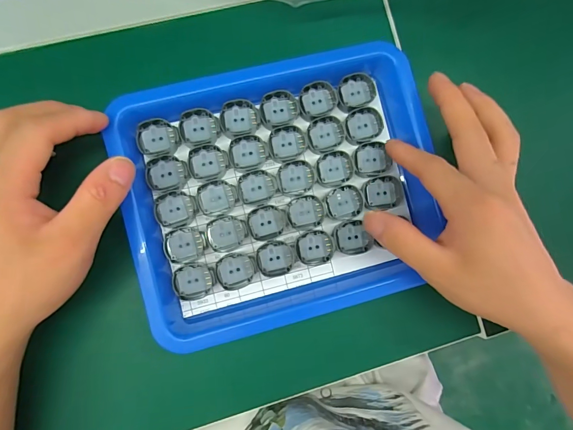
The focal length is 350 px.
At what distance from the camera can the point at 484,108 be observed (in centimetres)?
23.0

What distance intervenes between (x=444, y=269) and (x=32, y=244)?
0.224 meters

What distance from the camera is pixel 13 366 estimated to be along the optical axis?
0.656 ft

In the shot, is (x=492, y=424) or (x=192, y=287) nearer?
(x=192, y=287)

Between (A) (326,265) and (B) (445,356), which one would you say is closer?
(A) (326,265)

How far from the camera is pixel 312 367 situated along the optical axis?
0.273m

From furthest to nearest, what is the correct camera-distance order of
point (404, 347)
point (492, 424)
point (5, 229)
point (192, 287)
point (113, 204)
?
1. point (492, 424)
2. point (404, 347)
3. point (192, 287)
4. point (113, 204)
5. point (5, 229)

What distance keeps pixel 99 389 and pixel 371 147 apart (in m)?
0.264

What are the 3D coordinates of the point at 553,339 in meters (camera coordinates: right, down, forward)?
(0.154, 0.072, 0.204)

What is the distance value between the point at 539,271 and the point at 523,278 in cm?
1.3

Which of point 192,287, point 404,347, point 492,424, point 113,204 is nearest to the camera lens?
point 113,204

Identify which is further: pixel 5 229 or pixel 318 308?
pixel 318 308

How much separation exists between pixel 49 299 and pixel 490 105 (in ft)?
0.950

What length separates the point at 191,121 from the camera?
0.251 m

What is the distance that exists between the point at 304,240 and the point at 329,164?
5.9 centimetres

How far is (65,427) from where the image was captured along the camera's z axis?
24.2 cm

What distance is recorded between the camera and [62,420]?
0.242 metres

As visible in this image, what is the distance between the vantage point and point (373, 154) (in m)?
0.265

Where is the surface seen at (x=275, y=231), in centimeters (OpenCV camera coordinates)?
(-0.8, 1.2, 25.4)

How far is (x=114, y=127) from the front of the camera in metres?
0.231

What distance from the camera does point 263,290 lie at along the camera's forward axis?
0.257 metres

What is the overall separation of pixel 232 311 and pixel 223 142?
0.399ft

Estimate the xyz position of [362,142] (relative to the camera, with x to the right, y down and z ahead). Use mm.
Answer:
(57, -55, 264)
